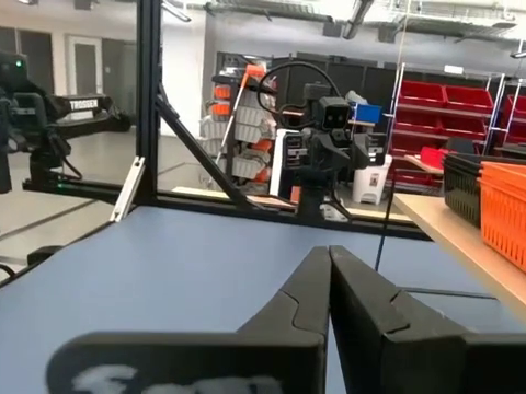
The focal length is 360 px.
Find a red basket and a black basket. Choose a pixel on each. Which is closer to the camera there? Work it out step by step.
Red basket: at (467, 99), depth ≈ 384.0 cm
Black basket: at (461, 164), depth ≈ 37.6 cm
Comparison: 37.6 < 384.0
Answer: black basket
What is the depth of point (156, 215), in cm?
73.0
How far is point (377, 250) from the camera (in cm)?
68.0
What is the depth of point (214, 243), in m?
0.629
